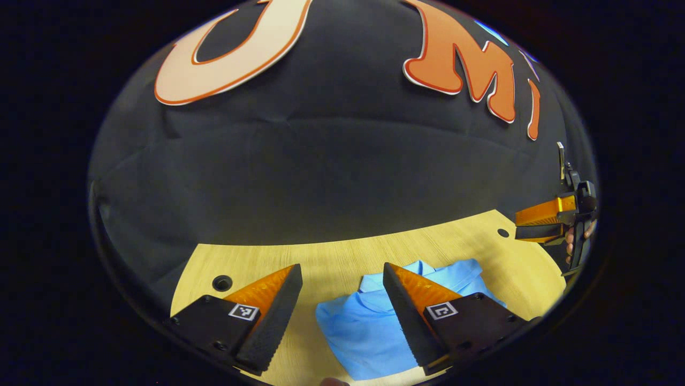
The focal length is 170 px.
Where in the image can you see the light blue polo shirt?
(364, 332)

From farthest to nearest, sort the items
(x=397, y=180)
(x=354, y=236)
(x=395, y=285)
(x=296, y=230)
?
(x=354, y=236) → (x=296, y=230) → (x=397, y=180) → (x=395, y=285)

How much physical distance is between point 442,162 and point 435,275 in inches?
10.79

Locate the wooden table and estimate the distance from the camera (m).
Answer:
(332,260), 0.371 m

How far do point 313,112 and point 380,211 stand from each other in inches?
10.40

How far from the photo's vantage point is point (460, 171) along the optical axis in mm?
318

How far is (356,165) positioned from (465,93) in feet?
0.841

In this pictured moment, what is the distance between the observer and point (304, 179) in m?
0.271

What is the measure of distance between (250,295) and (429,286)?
0.394 ft

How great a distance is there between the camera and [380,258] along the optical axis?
0.374 metres

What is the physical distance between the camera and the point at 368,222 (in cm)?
38.9

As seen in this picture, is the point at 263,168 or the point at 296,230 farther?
the point at 296,230

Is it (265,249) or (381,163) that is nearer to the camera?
(381,163)

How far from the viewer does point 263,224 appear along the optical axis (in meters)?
0.335

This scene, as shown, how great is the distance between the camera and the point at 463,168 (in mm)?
310

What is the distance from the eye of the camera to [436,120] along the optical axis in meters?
0.227

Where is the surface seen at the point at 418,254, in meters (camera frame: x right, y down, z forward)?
(0.192, 0.165, 0.377)

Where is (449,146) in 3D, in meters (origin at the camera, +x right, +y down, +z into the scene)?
(0.202, -0.107, 0.264)

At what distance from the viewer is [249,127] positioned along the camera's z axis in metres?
0.194
